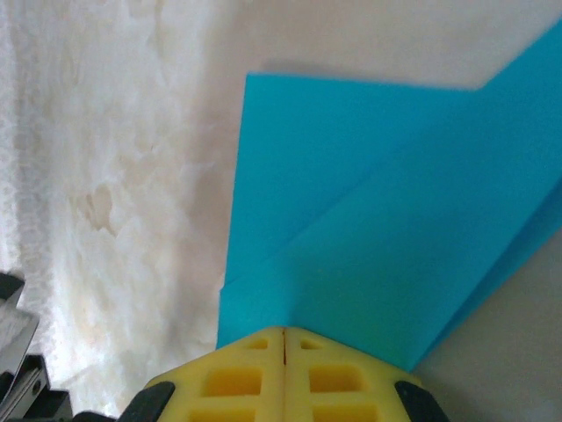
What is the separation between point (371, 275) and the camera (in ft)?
0.242

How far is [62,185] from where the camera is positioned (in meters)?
0.239

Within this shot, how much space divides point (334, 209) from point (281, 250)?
0.020 m

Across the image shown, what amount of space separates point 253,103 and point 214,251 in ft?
0.170

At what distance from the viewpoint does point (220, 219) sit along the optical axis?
11.4 cm

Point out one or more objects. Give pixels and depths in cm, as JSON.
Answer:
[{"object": "paper", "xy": [378, 220], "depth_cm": 7.1}]

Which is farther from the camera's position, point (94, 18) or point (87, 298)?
point (87, 298)

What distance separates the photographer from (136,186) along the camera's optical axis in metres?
0.157

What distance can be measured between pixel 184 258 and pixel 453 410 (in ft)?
0.325

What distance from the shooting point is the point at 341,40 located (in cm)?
7.7

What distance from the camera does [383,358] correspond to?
75 millimetres

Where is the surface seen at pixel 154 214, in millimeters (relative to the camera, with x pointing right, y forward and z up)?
(-54, 146, 0)

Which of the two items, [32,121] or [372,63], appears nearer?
[372,63]

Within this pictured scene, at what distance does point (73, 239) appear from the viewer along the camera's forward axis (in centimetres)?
23.3

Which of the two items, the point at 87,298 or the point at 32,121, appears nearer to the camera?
the point at 87,298

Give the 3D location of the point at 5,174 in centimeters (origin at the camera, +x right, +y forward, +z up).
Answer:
(-31.6, 39.2, 4.6)

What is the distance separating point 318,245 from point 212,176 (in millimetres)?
51

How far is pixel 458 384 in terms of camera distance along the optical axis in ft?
0.217
